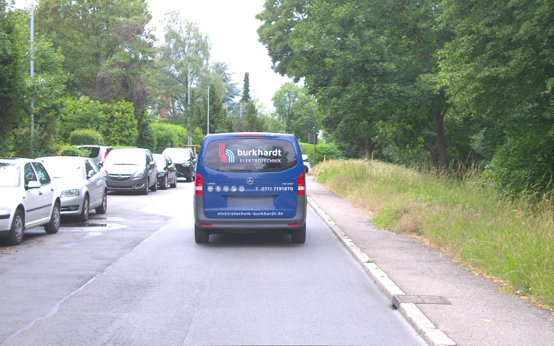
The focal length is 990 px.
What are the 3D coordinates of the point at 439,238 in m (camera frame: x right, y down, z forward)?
(2.67, 1.12, 16.09)

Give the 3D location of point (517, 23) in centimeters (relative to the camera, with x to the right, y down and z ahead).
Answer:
(481, -289, 1966)

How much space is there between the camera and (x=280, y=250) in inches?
603

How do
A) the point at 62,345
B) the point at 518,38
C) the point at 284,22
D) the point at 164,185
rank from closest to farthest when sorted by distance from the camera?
the point at 62,345 → the point at 518,38 → the point at 164,185 → the point at 284,22

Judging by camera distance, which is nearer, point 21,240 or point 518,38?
point 21,240

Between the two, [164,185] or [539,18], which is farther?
[164,185]

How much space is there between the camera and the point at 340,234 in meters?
18.5

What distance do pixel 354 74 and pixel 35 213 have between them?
1993cm

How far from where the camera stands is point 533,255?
35.0 ft

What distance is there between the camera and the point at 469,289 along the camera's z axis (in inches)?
423

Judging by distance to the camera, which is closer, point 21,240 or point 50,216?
point 21,240

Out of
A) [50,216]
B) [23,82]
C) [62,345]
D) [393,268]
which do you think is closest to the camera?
[62,345]

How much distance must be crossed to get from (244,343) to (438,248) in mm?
8246

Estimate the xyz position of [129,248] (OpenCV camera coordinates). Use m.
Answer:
(-2.28, 1.23, 15.48)

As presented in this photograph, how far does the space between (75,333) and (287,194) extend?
7.40 m

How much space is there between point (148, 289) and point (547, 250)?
434 cm

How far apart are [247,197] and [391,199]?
9.41 m

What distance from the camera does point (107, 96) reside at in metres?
63.3

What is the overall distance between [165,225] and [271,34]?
5798 centimetres

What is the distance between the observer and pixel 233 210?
15377 mm

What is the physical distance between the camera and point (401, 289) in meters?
10.6

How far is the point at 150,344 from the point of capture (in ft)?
25.5

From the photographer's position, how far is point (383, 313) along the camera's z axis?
9403 millimetres
